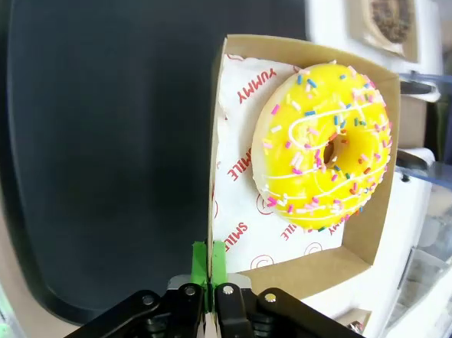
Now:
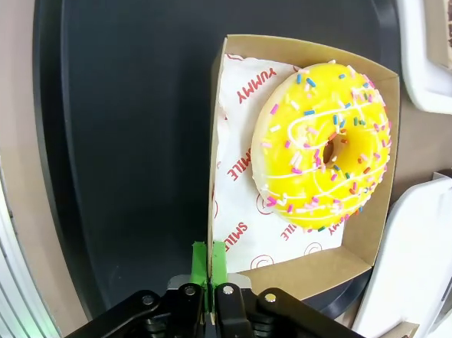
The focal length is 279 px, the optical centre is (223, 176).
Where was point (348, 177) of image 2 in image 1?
moved
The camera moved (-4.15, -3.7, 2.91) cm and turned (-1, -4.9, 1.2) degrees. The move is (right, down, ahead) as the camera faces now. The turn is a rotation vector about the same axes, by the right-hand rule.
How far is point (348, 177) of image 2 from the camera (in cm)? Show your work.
Same point in image 1: it moved, so can't triangulate
Estimated depth ≈ 15.1 cm
